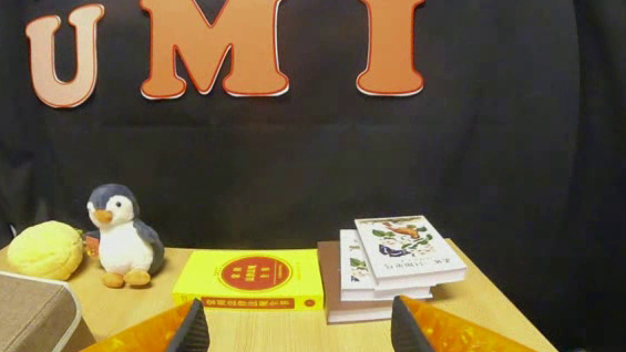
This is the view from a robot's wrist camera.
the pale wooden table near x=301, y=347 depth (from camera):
0.495 metres.
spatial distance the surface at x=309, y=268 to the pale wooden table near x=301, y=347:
0.205 metres.
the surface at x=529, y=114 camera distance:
0.824 metres.
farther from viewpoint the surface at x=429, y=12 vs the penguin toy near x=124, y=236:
The surface at x=429, y=12.
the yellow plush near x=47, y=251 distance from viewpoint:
0.578 metres.
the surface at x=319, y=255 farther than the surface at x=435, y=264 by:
0.165 metres.
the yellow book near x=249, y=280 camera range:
0.633 metres.
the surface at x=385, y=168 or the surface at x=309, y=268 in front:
The surface at x=309, y=268.
